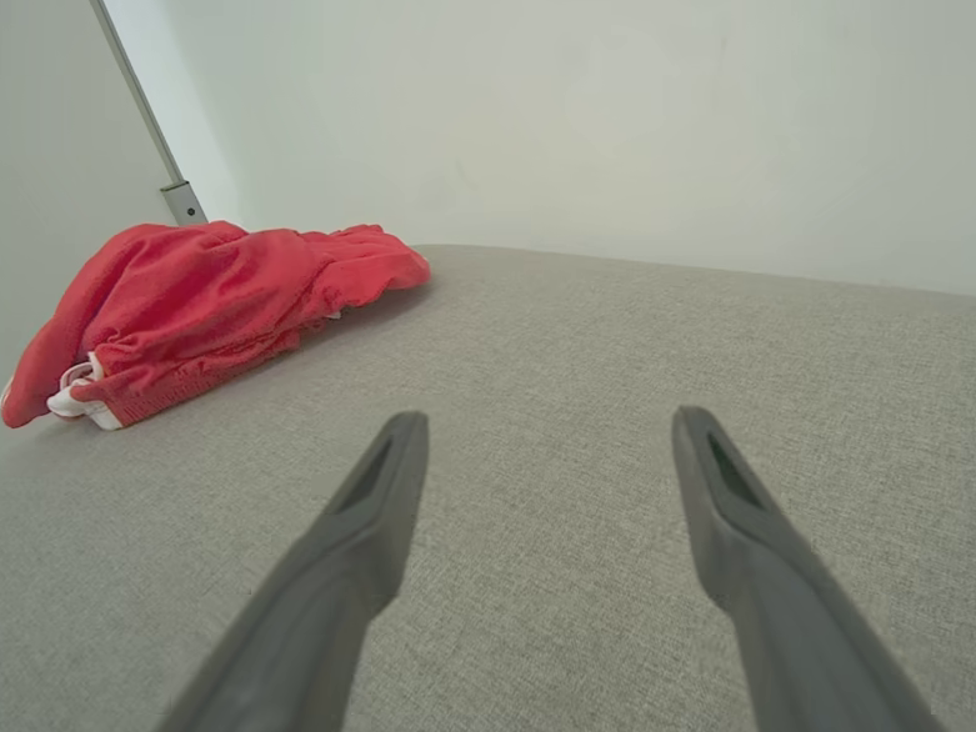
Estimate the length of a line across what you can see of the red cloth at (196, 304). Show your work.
Physical span ≈ 10.1 cm
Endpoints: (158, 225), (232, 376)
Span in pixels = √((232 − 158)² + (376 − 225)²) = 168 px
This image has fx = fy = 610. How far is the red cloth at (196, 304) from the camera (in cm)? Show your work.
Distance from the camera = focal length × physical span ÷ span in pixels = 610 × 10.1 ÷ 168 = 36.7 cm
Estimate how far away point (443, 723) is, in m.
0.180
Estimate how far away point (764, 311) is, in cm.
35.2
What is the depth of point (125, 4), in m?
0.956
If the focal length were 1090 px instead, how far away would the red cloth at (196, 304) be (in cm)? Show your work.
Distance from the camera = focal length × physical span ÷ span in pixels = 1090 × 10.1 ÷ 168 = 65.5 cm
